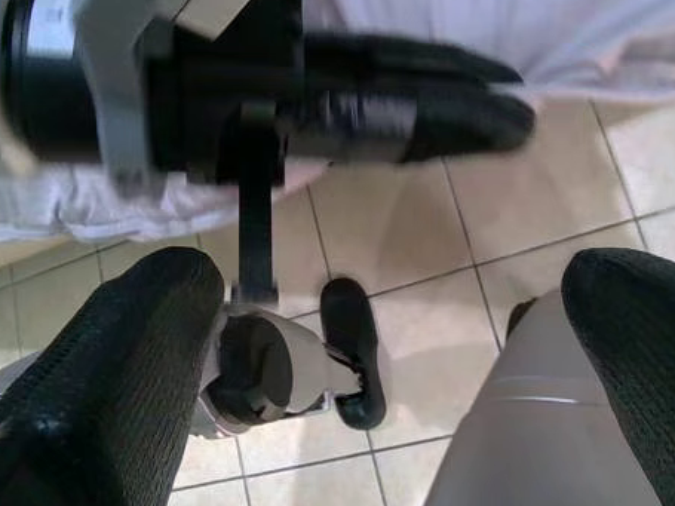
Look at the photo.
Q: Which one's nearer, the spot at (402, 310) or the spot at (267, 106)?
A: spot at (267, 106)
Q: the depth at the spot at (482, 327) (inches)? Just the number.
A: 27.3
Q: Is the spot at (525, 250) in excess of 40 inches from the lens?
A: no
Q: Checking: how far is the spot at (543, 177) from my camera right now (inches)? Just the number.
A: 26.7
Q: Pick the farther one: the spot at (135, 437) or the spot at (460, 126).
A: spot at (460, 126)
